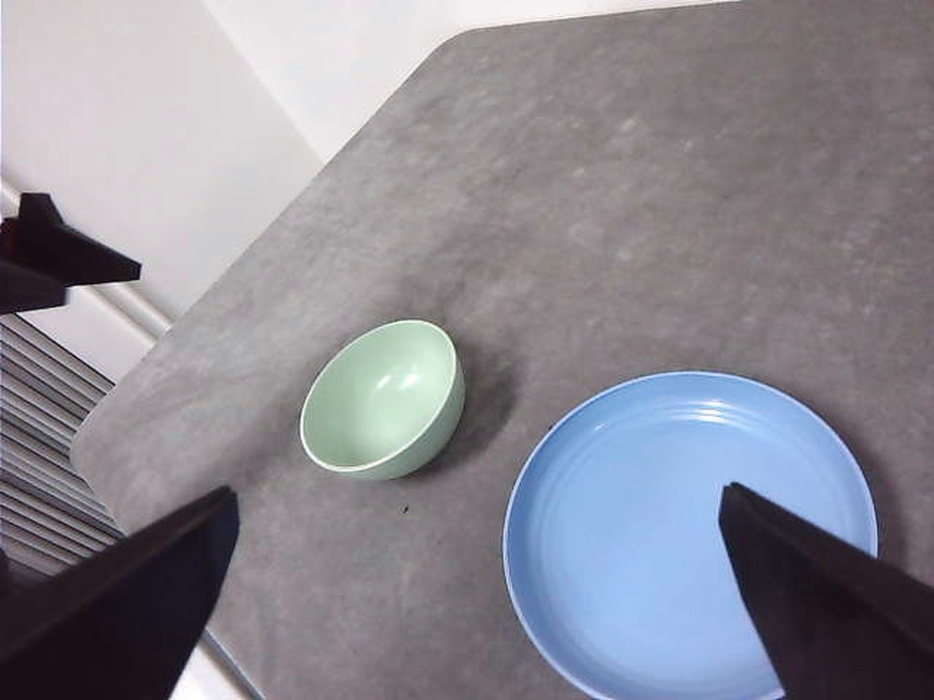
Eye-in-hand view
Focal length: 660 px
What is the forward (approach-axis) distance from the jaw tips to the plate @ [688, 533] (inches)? 8.2in more.
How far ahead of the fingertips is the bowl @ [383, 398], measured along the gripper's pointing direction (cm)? Roughly 40.6cm.
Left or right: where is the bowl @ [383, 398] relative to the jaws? For the bowl @ [383, 398], it's left.
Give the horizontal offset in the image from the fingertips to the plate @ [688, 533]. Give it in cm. 11.9cm right, approximately.
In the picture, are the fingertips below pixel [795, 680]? No.
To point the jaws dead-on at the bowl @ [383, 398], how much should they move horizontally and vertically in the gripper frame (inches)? It's 3.2in left and 6.8in down in the gripper's frame.
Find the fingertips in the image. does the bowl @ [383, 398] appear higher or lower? In the image, the bowl @ [383, 398] appears higher than the fingertips.
